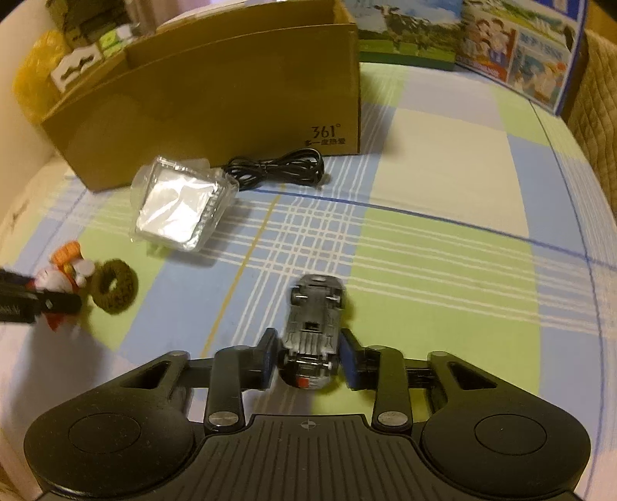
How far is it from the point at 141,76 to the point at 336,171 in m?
0.193

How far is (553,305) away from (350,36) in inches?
9.73

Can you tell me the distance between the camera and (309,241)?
0.211 metres

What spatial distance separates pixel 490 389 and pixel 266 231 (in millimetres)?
189

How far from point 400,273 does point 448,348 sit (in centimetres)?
6.0

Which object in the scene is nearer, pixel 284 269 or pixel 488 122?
pixel 284 269

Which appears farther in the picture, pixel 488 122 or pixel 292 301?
pixel 488 122

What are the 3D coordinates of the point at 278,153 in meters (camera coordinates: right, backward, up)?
(-0.028, -0.253, 0.106)

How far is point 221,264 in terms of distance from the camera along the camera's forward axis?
20.9 centimetres

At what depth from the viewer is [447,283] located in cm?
18.1

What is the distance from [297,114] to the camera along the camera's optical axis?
217 millimetres

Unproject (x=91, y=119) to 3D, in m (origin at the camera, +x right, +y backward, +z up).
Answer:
(-0.210, -0.194, 0.143)

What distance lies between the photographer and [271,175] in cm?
24.3

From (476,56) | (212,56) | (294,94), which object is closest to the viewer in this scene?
(212,56)

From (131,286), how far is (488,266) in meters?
0.276

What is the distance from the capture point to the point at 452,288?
0.179m

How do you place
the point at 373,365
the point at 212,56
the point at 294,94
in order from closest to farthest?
the point at 373,365 < the point at 212,56 < the point at 294,94

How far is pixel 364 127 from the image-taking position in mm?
281

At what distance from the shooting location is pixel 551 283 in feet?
0.549

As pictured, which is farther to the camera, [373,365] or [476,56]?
[476,56]

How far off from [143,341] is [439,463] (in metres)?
0.201

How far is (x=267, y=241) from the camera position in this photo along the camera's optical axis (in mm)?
216

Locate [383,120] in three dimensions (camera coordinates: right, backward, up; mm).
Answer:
(84, -286, 164)
